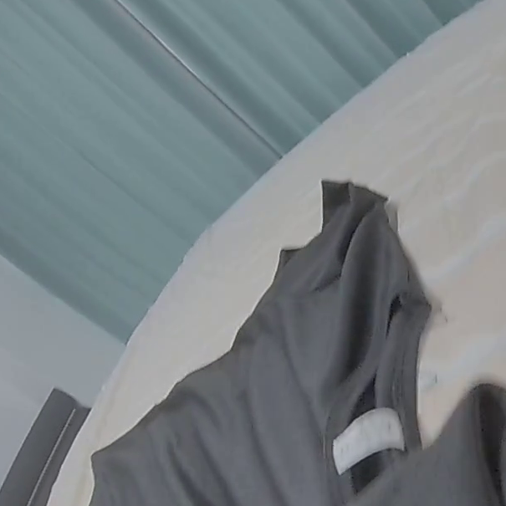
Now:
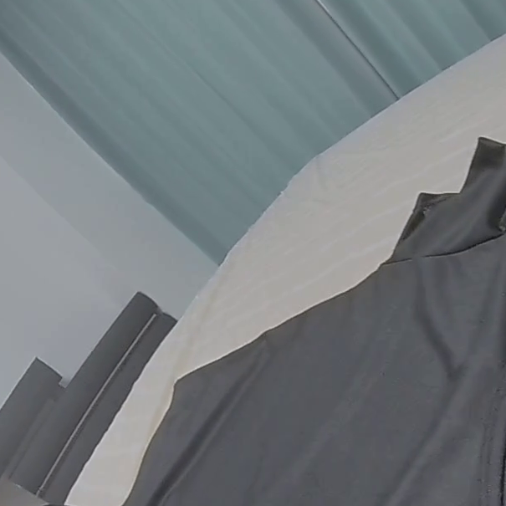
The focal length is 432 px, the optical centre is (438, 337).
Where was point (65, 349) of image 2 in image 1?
out of view
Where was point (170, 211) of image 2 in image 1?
[76, 300]
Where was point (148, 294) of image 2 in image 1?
[64, 389]
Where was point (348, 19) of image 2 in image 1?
[225, 86]
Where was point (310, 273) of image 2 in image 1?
[194, 350]
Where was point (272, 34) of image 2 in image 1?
[153, 109]
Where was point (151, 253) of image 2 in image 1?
[62, 346]
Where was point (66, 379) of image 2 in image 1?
out of view
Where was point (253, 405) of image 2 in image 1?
[144, 494]
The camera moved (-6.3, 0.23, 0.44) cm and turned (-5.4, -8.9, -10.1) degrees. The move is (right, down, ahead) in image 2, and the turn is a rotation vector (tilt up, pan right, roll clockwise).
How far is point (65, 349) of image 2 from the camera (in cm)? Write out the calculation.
Same point in image 1: out of view, so can't triangulate
Depth ≈ 182.7 cm
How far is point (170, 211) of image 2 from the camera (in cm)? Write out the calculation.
Same point in image 1: (76, 300)
Lens distortion: too large to triangulate
Depth ≈ 230.2 cm
